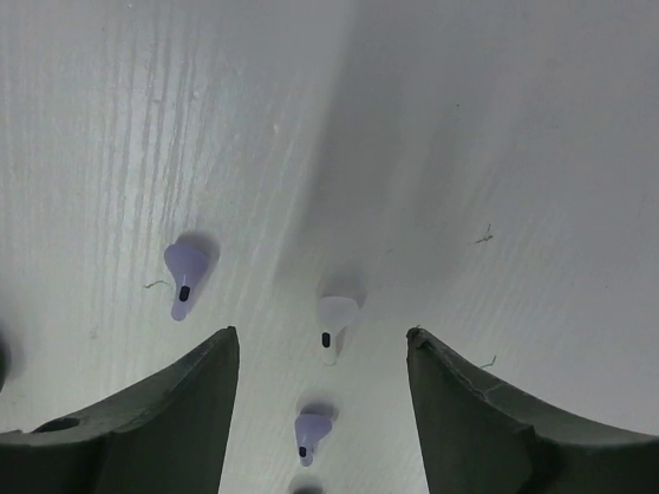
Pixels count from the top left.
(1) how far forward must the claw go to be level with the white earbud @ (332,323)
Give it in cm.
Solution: 2.2 cm.
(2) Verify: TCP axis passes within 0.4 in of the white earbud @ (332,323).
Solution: Nope.
